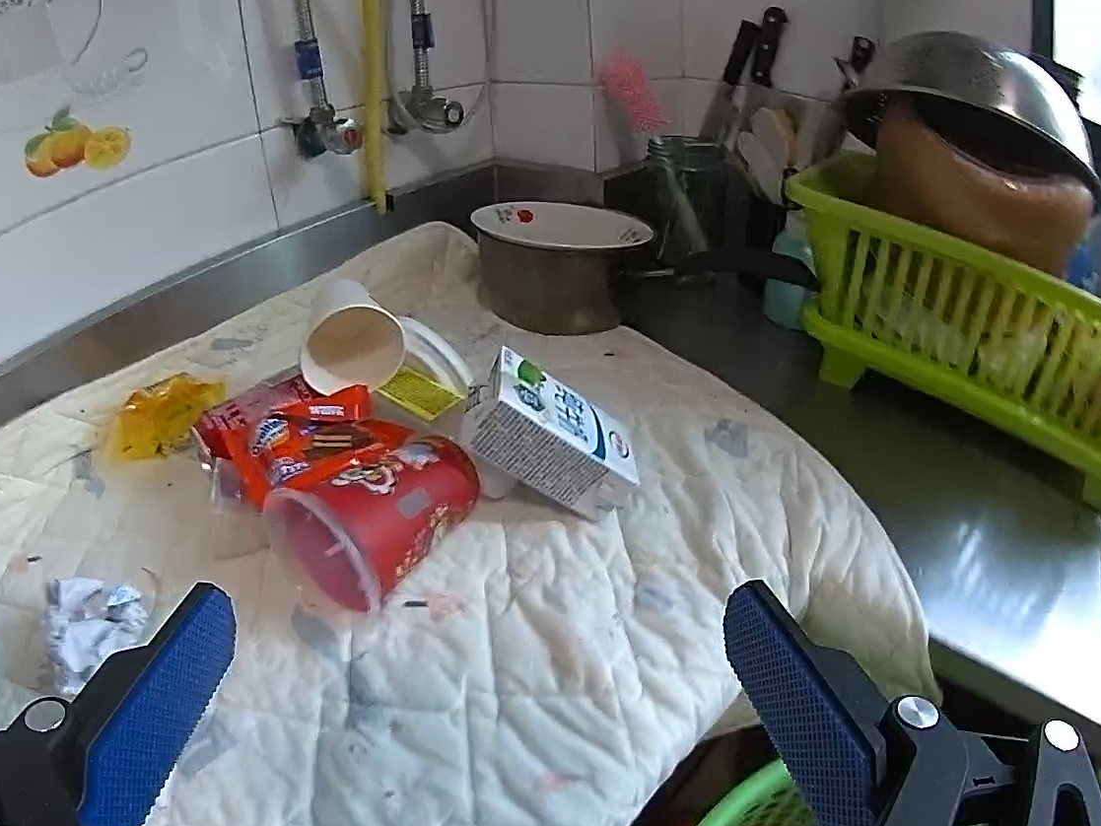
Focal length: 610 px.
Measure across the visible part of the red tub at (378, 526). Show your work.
Actual size ~ 12.4 cm
Opposite edges: (301, 574), (435, 436)
Size in pixels = sqrt((435 - 301)**2 + (574 - 436)**2) = 192 px
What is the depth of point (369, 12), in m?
0.502
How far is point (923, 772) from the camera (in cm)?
5.2
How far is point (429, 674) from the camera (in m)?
0.304
